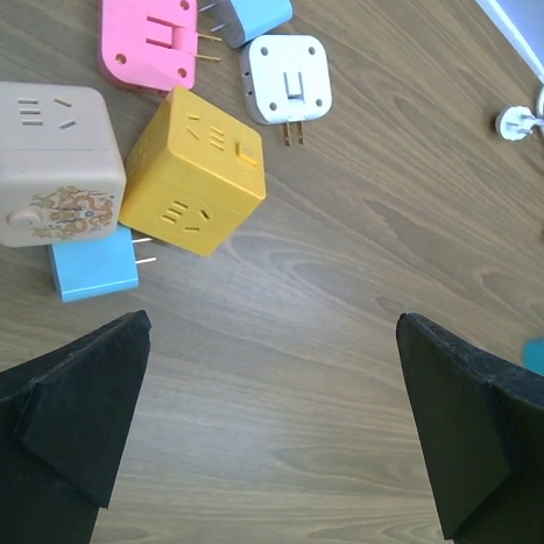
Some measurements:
> Hey, is the beige socket cube within 0.2 m of your fingertips right now? True or false?
true
